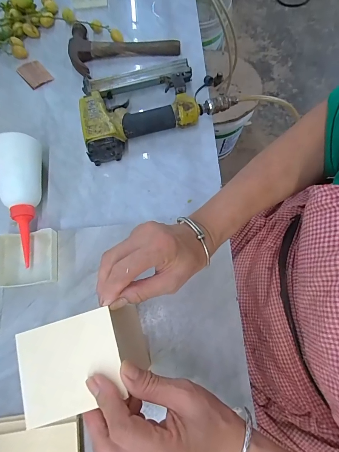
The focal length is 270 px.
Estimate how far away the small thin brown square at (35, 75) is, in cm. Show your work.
Endpoints: (24, 63), (43, 84)
Physical size ≈ 5.0 cm
Size in the image = √((43 − 24)² + (84 − 63)²) = 28 px
Distance = focal length × physical size ÷ size in the image = 270 × 5.0 ÷ 28 = 48.2 cm
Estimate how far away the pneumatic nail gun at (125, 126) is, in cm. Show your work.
Endpoints: (82, 131), (238, 98)
Physical size ≈ 24.8 cm
Size in the image = √((238 − 82)² + (131 − 98)²) = 159 px
Distance = focal length × physical size ÷ size in the image = 270 × 24.8 ÷ 159 = 42.1 cm
